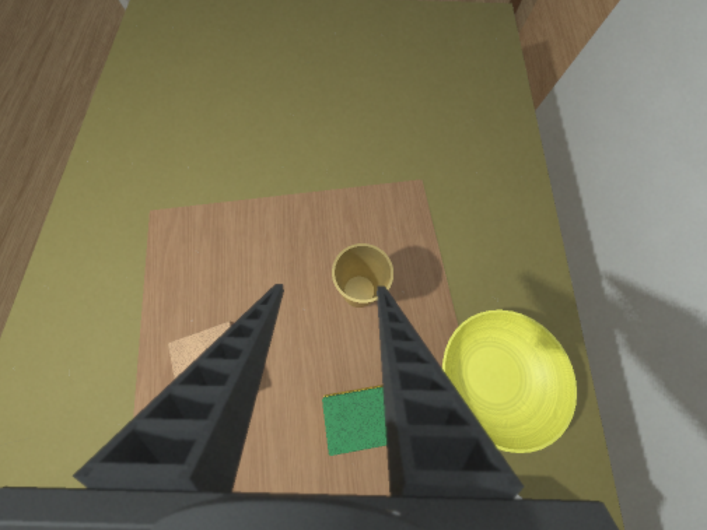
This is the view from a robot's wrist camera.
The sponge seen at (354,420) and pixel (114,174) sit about 50.6 centimeters from each other.
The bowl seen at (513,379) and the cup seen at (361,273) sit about 23.2 centimeters from each other.
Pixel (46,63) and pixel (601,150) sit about 276.2 centimeters from each other.
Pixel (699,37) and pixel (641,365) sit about 54.1 centimeters from each other.
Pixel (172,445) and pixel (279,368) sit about 31.0 centimeters from each other.
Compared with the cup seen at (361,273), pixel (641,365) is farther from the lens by 13.5 centimeters.
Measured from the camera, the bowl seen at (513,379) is 35.9 centimeters away.
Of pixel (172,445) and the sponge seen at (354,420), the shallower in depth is pixel (172,445).
